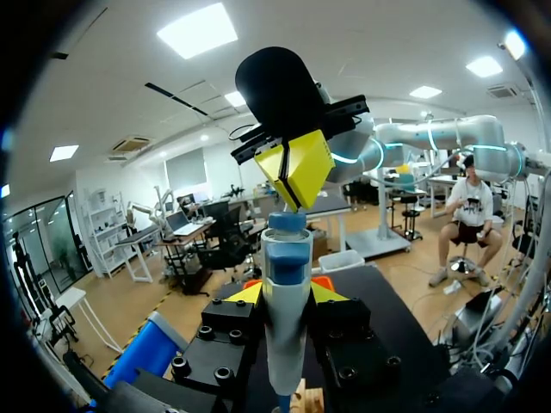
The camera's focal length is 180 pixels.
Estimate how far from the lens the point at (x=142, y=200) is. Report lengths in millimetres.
4215 millimetres
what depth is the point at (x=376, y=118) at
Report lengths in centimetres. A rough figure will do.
460 centimetres
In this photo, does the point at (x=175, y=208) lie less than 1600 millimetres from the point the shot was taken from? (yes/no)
no
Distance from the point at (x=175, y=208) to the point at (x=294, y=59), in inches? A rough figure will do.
129 inches
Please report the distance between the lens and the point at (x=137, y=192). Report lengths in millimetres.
4037 millimetres
